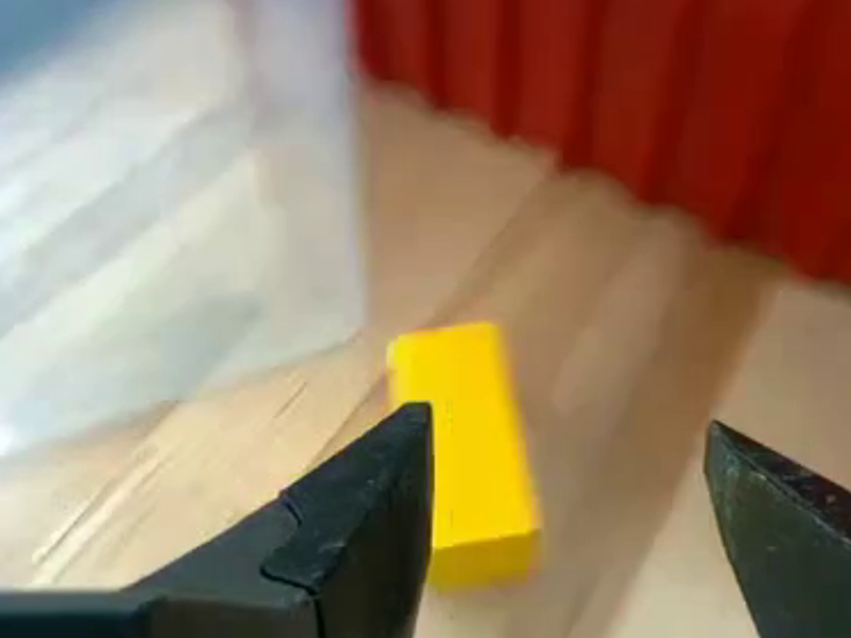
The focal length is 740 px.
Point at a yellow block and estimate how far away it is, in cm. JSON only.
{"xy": [447, 364], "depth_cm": 19.7}
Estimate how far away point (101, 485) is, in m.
0.206
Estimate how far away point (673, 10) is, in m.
0.210
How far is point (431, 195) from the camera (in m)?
0.278
